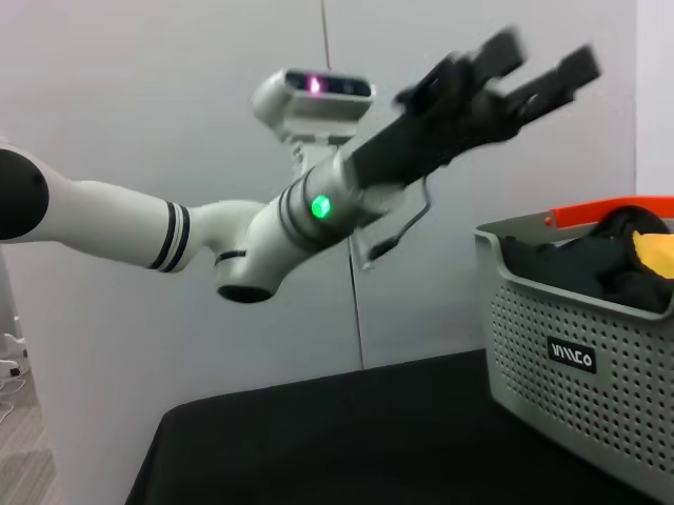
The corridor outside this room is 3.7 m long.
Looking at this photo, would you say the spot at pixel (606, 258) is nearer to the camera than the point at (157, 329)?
yes
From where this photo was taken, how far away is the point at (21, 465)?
1807 millimetres
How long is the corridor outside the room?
3.7 m
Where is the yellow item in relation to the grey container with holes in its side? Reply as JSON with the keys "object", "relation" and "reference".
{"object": "yellow item", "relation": "in", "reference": "grey container"}
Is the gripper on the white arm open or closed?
The gripper is open, with its two fingers spread apart.
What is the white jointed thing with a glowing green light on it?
A robot arm
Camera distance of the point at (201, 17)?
715 millimetres
